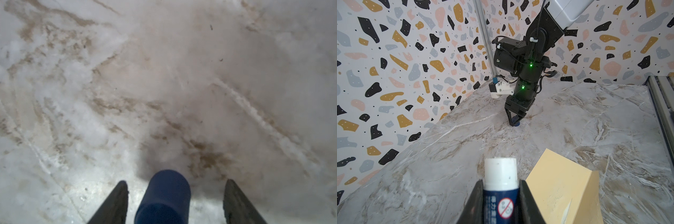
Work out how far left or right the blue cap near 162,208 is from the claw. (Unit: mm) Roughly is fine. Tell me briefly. Close to 5 millimeters to the left.
